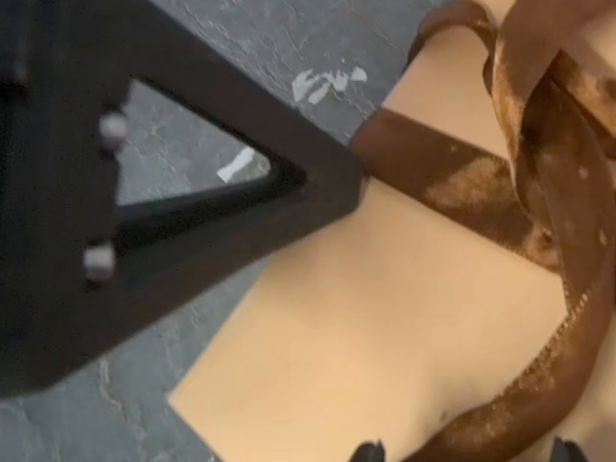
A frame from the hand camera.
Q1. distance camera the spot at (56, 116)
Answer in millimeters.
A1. 85 mm.

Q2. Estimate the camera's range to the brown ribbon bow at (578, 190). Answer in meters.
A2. 0.101 m.

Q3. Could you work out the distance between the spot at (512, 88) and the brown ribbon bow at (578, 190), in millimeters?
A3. 29 mm.

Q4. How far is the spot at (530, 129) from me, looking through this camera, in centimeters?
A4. 11.2 cm.

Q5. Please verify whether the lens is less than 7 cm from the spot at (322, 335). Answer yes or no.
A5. No.

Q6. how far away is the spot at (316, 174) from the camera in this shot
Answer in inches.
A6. 4.9 in.

